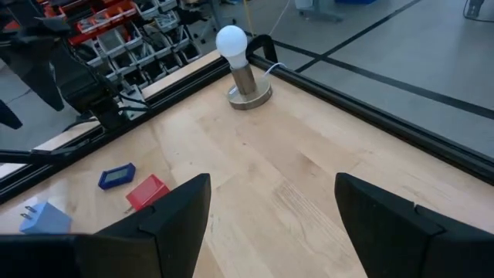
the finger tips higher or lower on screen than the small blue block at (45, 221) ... higher
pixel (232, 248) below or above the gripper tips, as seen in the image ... below
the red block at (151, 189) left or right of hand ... left
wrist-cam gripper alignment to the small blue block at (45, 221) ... 33.0cm left, 20.0cm down
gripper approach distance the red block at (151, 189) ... 24.3cm
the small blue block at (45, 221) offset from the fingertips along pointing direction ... 22.0cm
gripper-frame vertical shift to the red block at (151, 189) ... 15.5cm down
